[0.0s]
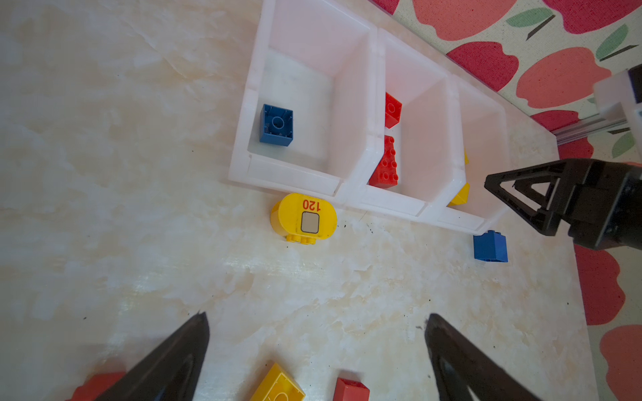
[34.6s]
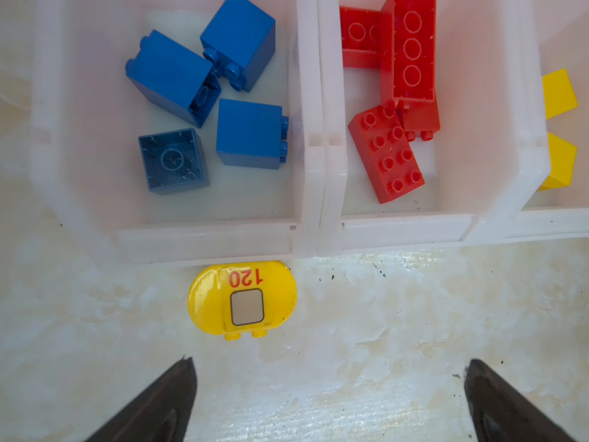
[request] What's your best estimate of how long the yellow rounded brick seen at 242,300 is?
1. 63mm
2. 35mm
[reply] 1
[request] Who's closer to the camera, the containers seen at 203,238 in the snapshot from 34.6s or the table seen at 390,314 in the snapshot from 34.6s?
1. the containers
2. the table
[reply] 1
